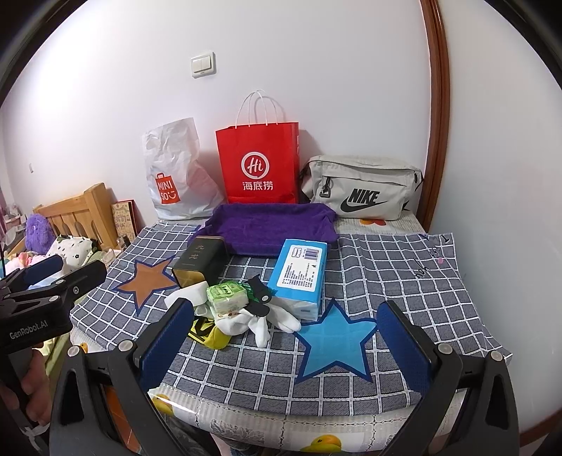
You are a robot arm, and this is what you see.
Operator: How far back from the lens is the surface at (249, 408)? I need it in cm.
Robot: Approximately 22.5 cm
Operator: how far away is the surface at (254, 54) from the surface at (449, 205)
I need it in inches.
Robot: Approximately 31.9 in
